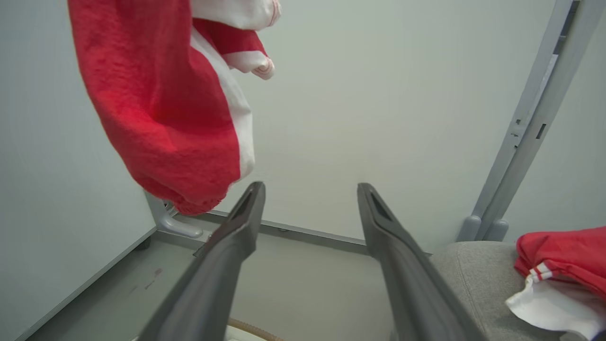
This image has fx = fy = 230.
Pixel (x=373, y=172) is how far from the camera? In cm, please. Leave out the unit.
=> 63.8
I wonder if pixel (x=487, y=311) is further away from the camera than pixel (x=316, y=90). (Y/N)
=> N
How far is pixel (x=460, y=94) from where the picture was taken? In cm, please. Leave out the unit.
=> 51.4
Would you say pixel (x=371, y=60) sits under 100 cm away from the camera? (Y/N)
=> Y
